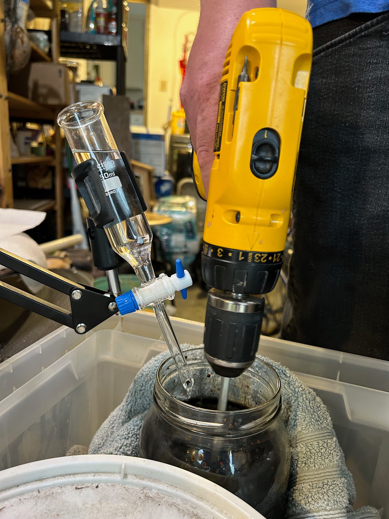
Could you estimate how far the metal mixing shaft at pixel (223, 393) is from the camera in mm?
361 mm
Give an estimate of the distance between the metal mixing shaft at pixel (223, 393) and the graduated glass cylinder at pixel (121, 201). Answer in mm.
155 mm
Checking: how far is the yellow cordless drill at pixel (253, 179) from my camera right now in mm?
323 mm
Which one is closer to the lens, the point at (382, 74) or the point at (254, 136), in this image?
the point at (254, 136)
